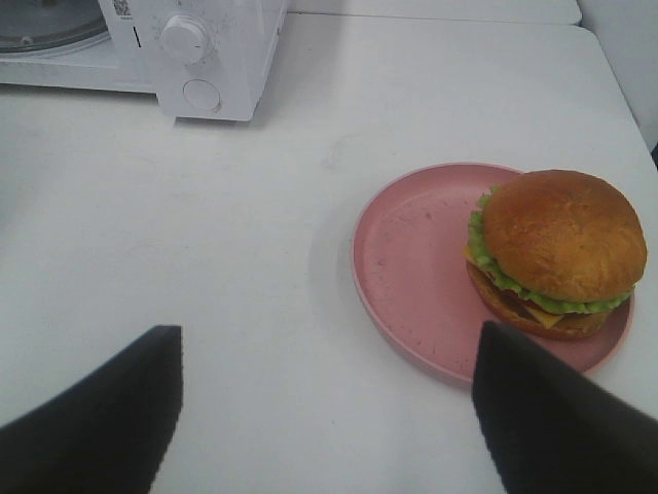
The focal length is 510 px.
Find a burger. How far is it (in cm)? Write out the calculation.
Pixel: (556, 251)
Edge pixels: (545, 337), (566, 170)
Size in the image = √((566 − 545)² + (337 − 170)²) = 168 px
True size ≈ 11.3 cm
Distance from the camera = focal length × true size / size in the image = 510 × 11.3 / 168 = 34.3 cm
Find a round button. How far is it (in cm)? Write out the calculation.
Pixel: (202, 95)
Edge pixels: (184, 94), (219, 94)
Size in the image = 219 − 184 = 35 px
True size ≈ 3.5 cm
Distance from the camera = focal length × true size / size in the image = 510 × 3.5 / 35 = 51.0 cm
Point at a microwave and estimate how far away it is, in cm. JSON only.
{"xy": [202, 54], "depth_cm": 44.8}
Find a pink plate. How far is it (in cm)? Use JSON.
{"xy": [418, 295], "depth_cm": 39.2}
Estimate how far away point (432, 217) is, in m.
0.442
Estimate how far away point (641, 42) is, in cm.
55.2
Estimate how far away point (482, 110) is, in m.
0.555
